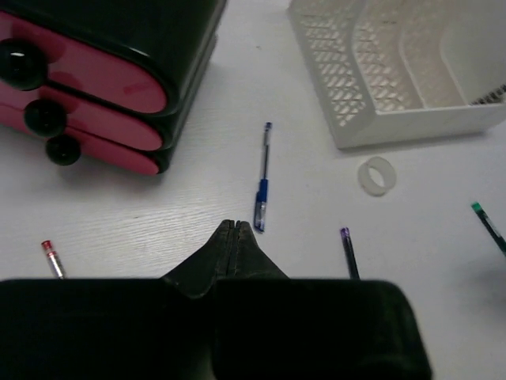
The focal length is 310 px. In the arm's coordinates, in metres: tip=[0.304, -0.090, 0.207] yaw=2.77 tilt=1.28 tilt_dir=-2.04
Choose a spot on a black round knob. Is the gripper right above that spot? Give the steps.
Black round knob: at (24, 65)
Spot straight below the gripper: (182, 276)
Gap right in the picture ≈ -0.125 m
Gap up in the picture ≈ 0.100 m
Picture right, in the arm's axes = (cos(yaw), sin(yaw)) = (cos(2.77), sin(2.77)) = (-0.932, 0.363)
Picture up, in the arm's axes = (-sin(yaw), cos(yaw)) = (-0.363, -0.932)
Move = gap right × picture right + gap up × picture up = -0.125 × (-0.932, 0.363) + 0.100 × (-0.363, -0.932) = (0.080, -0.139) m
Goal = tip + move = (0.304, -0.090) + (0.080, -0.139) = (0.384, -0.229) m
Distance to move = √(0.080² + (-0.139)²) = 0.160 m
Lined up (within 0.02 m)? 0.160 ≥ 0.02, so no
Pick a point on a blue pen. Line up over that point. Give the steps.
Blue pen: at (261, 205)
Spot straight below the gripper: (182, 276)
Gap right in the picture ≈ 0.085 m
Gap up in the picture ≈ 0.086 m
Picture right, in the arm's axes = (cos(yaw), sin(yaw)) = (cos(2.77), sin(2.77)) = (-0.932, 0.363)
Picture up, in the arm's axes = (-sin(yaw), cos(yaw)) = (-0.363, -0.932)
Move = gap right × picture right + gap up × picture up = 0.085 × (-0.932, 0.363) + 0.086 × (-0.363, -0.932) = (-0.110, -0.049) m
Goal = tip + move = (0.304, -0.090) + (-0.110, -0.049) = (0.194, -0.139) m
Distance to move = √((-0.110)² + (-0.049)²) = 0.120 m
Lined up to begin with (within 0.02 m)? 0.120 ≥ 0.02, so no
